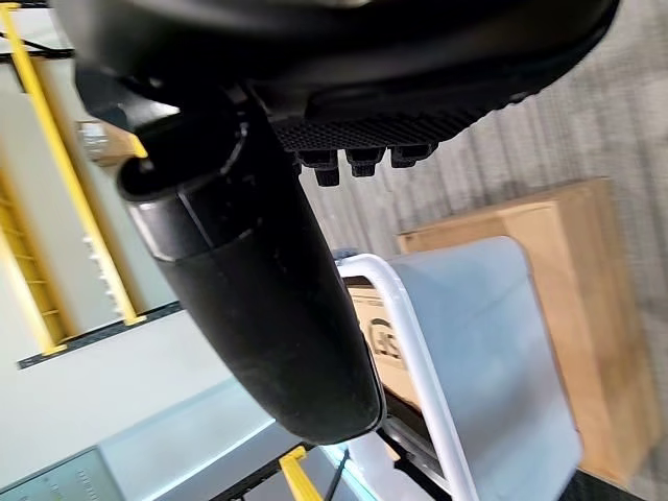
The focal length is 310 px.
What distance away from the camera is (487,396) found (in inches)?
18.09

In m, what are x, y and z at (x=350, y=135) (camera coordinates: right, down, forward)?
(0.004, -0.031, 0.079)

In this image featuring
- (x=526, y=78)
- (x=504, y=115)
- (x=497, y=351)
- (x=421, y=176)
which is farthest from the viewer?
(x=421, y=176)

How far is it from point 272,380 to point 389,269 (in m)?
0.364

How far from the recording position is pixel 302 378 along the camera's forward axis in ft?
0.234

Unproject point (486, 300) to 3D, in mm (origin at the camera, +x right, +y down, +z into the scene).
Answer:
(241, 65, 496)

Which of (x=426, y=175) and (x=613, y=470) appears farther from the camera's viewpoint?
(x=426, y=175)

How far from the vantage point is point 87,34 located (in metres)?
0.043

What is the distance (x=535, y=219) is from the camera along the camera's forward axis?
0.526m

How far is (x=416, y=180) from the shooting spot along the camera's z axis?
3.030 feet

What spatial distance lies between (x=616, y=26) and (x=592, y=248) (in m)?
0.342

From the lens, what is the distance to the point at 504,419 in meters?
0.469

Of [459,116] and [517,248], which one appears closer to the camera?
[459,116]

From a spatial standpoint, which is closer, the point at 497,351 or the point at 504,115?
the point at 497,351

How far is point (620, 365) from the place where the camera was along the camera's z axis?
0.525 m

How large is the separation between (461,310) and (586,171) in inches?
14.58

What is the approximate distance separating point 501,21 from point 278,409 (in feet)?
0.285

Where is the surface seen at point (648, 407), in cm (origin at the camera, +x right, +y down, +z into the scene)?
(55.8, 26.4, 54.9)

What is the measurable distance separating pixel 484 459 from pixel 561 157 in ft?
1.783

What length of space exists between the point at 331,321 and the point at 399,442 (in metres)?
0.657

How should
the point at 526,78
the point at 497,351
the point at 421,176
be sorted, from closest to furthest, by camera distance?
1. the point at 526,78
2. the point at 497,351
3. the point at 421,176

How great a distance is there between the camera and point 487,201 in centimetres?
75.5

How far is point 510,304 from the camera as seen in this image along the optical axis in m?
0.523
